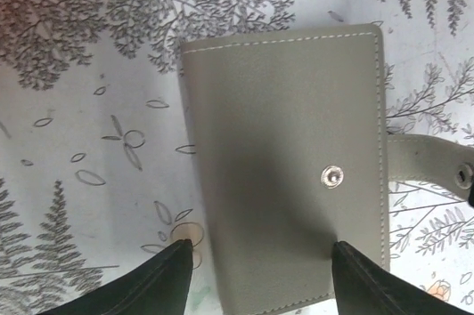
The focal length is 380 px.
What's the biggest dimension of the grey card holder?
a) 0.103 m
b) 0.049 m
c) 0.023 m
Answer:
a
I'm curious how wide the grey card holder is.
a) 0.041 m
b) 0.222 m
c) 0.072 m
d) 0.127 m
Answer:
c
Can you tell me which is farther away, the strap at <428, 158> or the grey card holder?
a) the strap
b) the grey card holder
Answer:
a
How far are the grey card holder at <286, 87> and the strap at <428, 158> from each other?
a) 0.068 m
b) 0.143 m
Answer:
a
